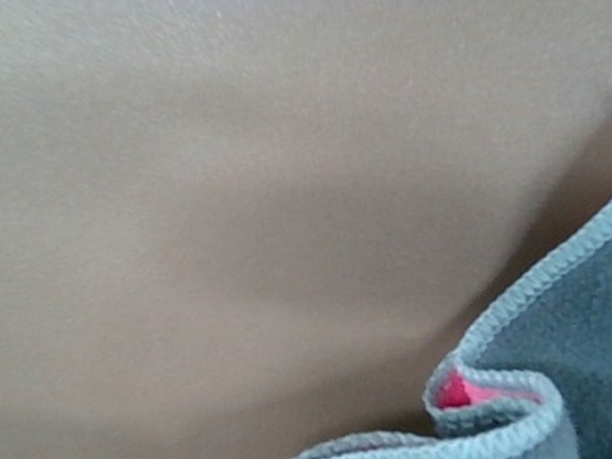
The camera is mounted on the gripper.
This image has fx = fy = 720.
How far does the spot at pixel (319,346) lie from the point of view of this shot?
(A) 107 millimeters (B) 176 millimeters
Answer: B
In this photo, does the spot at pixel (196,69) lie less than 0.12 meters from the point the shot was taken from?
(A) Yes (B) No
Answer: B
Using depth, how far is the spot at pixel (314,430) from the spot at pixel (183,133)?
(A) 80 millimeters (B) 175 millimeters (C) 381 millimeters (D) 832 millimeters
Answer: A
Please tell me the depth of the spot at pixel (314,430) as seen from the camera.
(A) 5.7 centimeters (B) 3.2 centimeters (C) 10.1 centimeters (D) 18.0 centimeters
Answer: D
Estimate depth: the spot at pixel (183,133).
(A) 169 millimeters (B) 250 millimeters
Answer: A
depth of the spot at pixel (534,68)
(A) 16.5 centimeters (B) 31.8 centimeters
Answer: A
